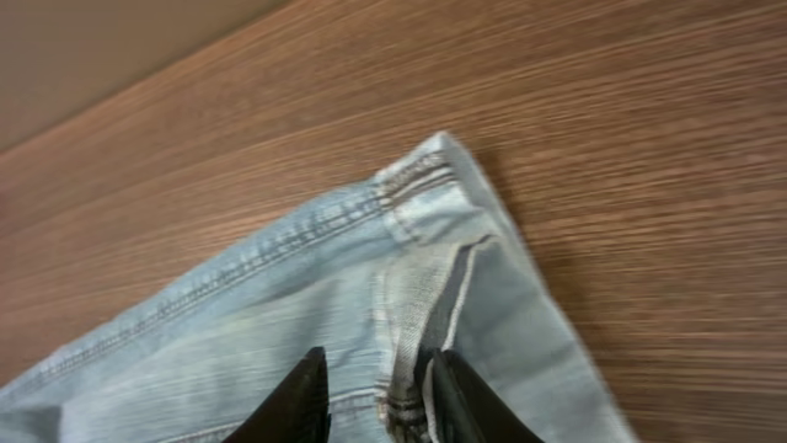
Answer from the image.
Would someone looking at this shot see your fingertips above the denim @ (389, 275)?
No.
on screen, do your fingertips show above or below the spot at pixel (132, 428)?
The fingertips appear above the spot at pixel (132, 428) in the picture.
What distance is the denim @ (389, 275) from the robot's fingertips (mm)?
It measures 63 mm.
